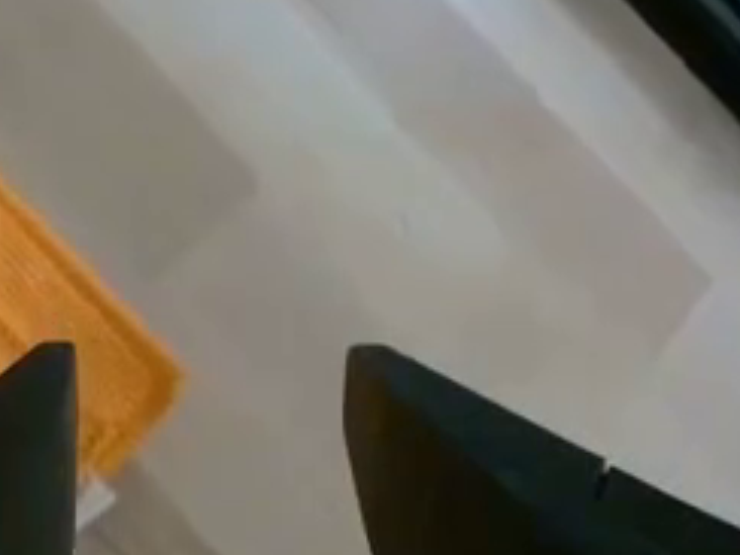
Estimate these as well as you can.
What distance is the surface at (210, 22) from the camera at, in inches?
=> 10.4 in.
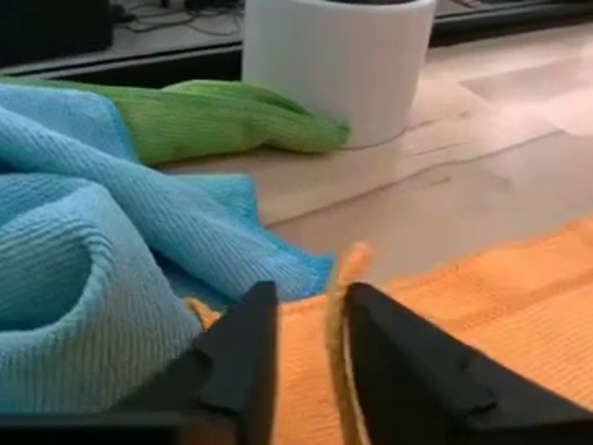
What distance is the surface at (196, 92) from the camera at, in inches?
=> 9.7 in.
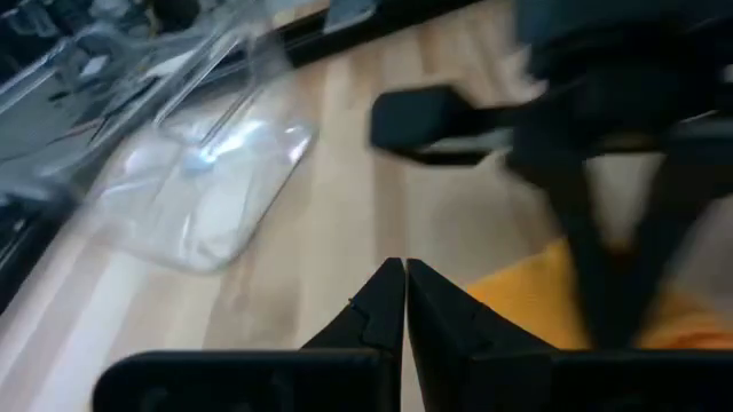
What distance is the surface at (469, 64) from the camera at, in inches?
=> 10.9 in.
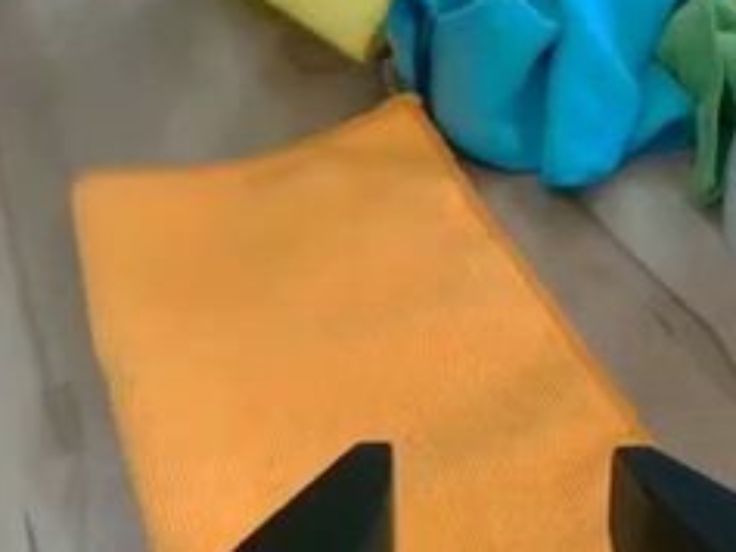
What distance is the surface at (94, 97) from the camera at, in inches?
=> 19.4 in.
